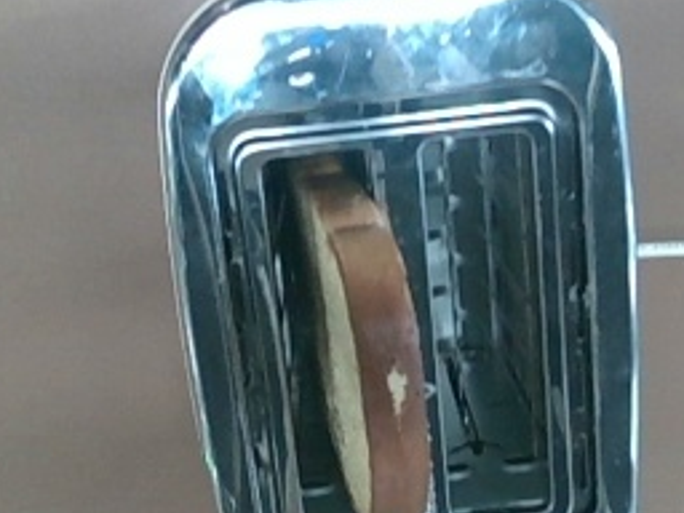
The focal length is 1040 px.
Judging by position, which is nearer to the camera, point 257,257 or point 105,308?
point 257,257

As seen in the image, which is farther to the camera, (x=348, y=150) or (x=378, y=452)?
(x=348, y=150)

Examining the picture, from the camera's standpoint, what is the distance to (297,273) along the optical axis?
1.167 feet

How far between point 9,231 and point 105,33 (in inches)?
4.47

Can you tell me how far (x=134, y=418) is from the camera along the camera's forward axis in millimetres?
556

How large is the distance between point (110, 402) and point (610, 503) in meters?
0.281

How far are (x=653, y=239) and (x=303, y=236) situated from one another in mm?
258

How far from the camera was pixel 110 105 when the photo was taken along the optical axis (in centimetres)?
50.8

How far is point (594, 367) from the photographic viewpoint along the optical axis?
36.2cm

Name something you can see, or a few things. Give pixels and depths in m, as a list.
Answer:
- bread [362, 346]: 0.303 m

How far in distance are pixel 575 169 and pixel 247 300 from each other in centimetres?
11.8

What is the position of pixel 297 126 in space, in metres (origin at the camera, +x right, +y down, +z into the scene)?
(-0.014, -0.042, 0.332)

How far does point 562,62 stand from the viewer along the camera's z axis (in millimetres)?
328

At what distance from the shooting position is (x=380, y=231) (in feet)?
1.035

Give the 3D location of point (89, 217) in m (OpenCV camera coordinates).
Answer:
(-0.129, -0.020, 0.524)

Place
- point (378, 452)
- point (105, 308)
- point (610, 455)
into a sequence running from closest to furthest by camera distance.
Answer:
point (378, 452) < point (610, 455) < point (105, 308)

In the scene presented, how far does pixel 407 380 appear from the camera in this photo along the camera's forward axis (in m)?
0.304

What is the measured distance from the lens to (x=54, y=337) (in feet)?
1.775
